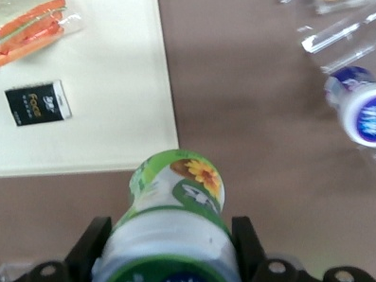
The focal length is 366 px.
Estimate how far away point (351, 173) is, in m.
0.52
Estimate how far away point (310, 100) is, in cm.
48.8
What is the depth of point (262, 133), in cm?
51.0
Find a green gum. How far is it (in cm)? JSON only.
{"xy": [169, 254], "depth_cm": 11.6}
